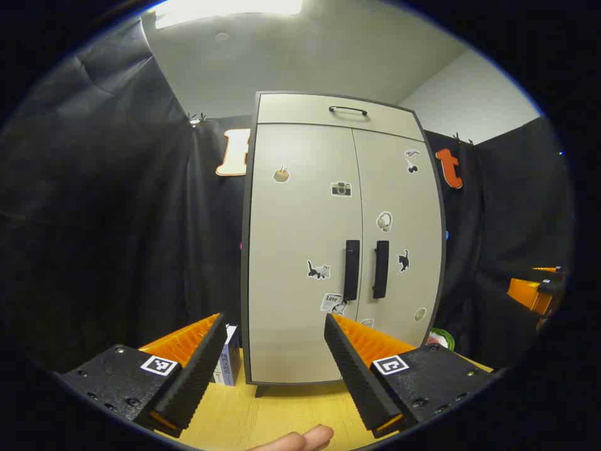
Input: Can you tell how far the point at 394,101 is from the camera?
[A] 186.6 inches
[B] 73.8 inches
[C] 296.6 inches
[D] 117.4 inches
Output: [B] 73.8 inches
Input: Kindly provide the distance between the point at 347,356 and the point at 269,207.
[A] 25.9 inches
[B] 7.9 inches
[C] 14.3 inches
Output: [C] 14.3 inches
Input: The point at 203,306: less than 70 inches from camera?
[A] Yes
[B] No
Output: [A] Yes
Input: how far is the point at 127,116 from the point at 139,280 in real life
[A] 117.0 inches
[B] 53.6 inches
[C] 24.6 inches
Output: [C] 24.6 inches
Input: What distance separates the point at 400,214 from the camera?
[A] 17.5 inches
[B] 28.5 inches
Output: [A] 17.5 inches
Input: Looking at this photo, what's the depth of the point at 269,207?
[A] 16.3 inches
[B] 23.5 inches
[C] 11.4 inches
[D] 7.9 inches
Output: [A] 16.3 inches
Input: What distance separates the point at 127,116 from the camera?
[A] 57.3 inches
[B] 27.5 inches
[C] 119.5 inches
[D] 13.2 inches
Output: [D] 13.2 inches
